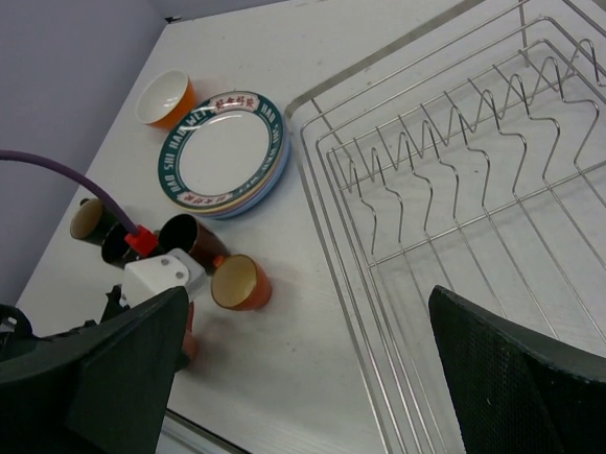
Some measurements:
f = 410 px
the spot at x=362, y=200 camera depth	47.0cm.
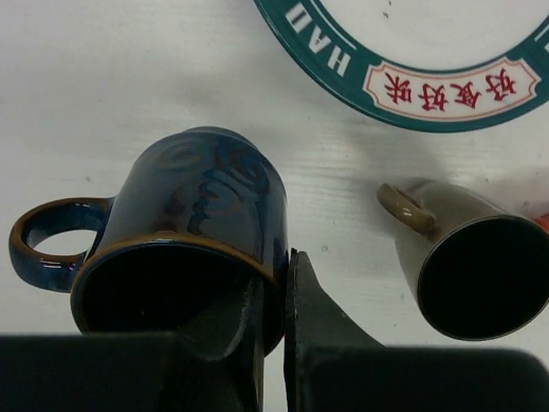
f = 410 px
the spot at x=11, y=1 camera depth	22.5cm.
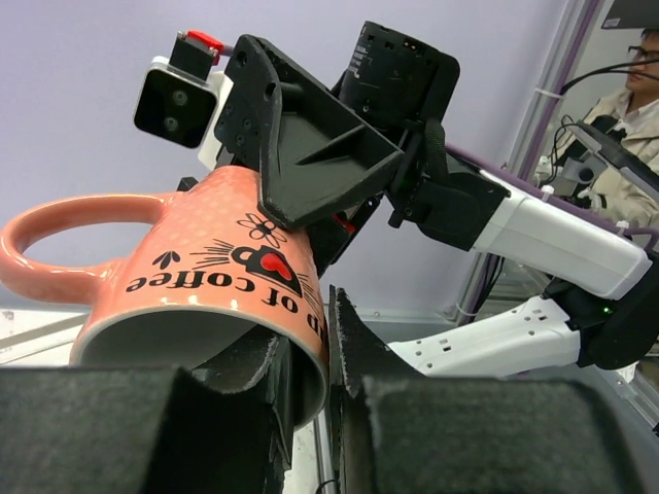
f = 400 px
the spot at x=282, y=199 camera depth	14.0cm.
